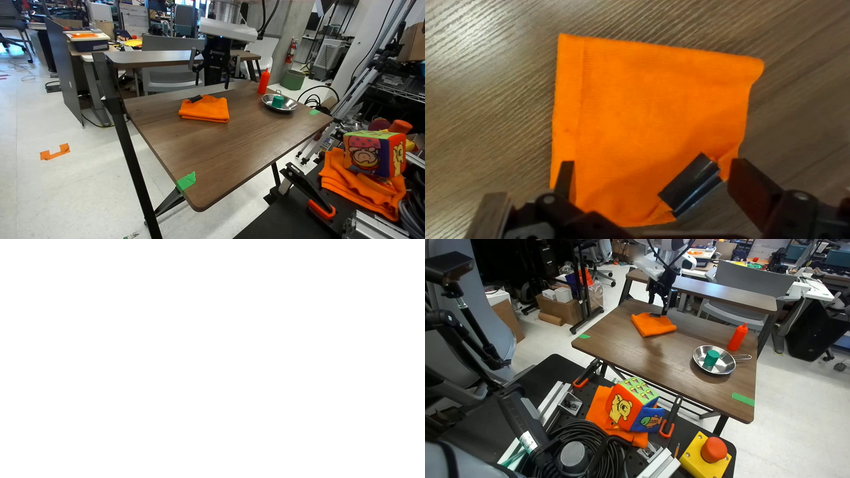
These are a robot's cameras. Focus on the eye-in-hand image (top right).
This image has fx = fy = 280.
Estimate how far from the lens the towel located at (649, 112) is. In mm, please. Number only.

233

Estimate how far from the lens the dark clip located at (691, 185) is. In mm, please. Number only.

236

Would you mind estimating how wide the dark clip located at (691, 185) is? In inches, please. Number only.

1.1

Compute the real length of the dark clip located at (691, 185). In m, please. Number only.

0.053

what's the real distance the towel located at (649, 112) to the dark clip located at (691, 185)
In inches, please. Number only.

2.7

